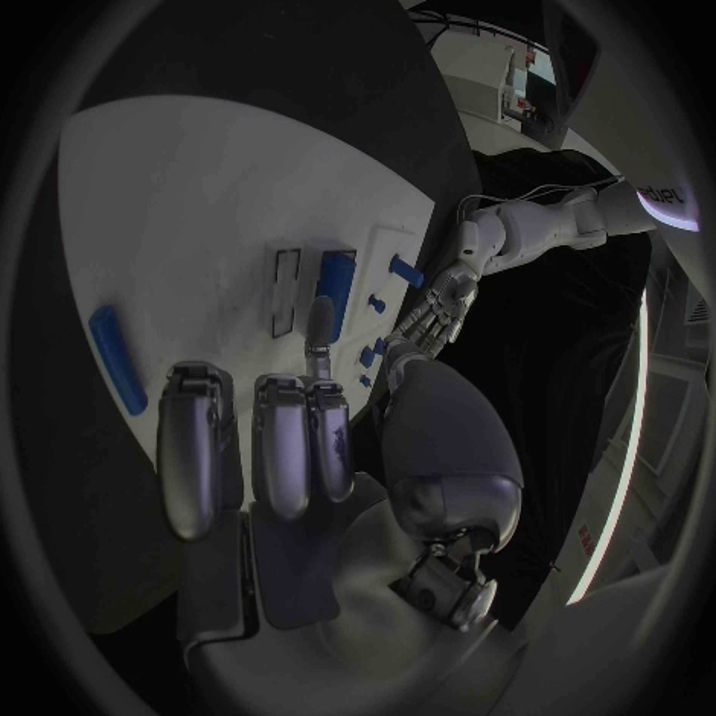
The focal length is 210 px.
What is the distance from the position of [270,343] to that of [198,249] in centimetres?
9.1

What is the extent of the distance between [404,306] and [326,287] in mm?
271

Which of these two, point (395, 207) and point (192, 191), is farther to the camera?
point (395, 207)

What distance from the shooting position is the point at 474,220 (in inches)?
14.24

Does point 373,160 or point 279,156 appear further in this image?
point 373,160

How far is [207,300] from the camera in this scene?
0.102 metres

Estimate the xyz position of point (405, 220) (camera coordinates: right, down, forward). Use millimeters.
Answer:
(63, -144, 243)

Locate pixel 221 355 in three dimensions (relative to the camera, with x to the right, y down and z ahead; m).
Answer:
(-0.098, -0.001, 0.129)

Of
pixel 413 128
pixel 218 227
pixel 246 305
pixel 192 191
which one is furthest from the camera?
pixel 413 128

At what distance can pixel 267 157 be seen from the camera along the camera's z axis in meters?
0.088

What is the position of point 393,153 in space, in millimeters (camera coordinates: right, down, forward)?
(37, -163, 164)

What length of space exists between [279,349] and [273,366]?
0.048 feet

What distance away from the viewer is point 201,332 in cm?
10.8

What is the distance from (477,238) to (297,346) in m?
0.384

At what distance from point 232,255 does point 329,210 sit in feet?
0.265

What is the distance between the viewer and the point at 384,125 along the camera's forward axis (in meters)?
0.138

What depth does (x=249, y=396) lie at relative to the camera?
0.558 feet

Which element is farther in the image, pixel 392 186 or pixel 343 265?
pixel 392 186

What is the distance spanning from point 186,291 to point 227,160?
0.061 metres

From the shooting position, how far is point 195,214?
0.242ft

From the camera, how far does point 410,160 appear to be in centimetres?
18.9

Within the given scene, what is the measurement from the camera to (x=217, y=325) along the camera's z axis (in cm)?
11.6

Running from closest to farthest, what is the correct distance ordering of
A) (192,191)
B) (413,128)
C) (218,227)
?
(192,191) → (218,227) → (413,128)
